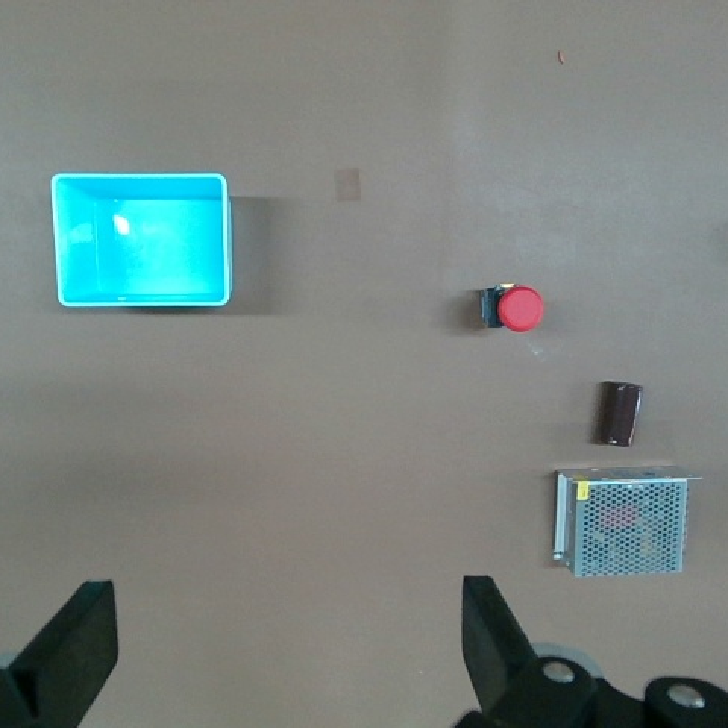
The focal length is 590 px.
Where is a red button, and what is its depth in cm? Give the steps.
Position in the image: (522, 304)
Edges: (505, 292), (536, 323)
Apparent span = √((536 − 505)² + (323 − 292)²) = 44 px
True span ≈ 3.7 cm
Distance from the camera = focal length × true span ÷ apparent span = 590 × 3.7 ÷ 44 = 49.6 cm
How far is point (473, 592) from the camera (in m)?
0.140
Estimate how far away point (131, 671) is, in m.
0.614
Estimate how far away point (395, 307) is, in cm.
57.0
